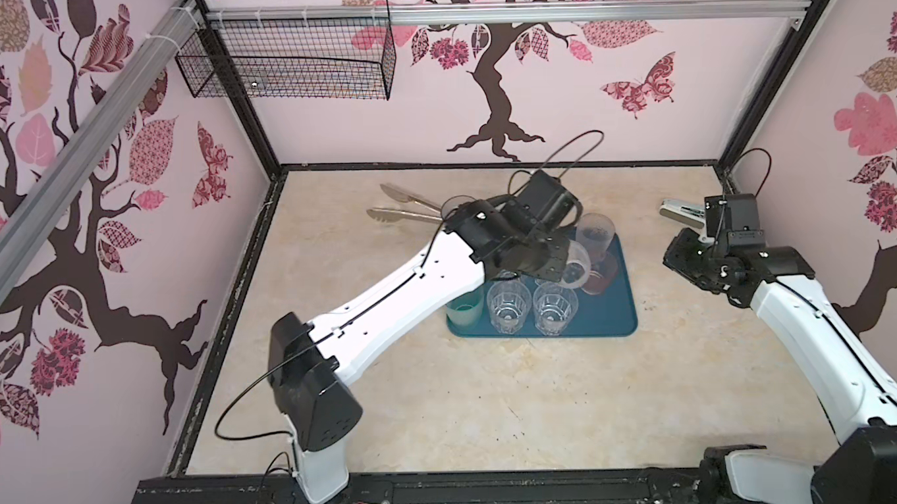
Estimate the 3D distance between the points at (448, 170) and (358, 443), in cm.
66.5
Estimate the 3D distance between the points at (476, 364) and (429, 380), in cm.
9.2
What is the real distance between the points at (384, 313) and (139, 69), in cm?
61.8
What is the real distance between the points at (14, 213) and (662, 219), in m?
1.131
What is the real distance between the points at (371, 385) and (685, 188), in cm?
86.5
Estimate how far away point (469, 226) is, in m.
0.525
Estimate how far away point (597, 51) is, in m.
1.045
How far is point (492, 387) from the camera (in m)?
0.881
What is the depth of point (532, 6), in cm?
95.4
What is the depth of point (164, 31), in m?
0.816
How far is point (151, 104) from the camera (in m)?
0.822
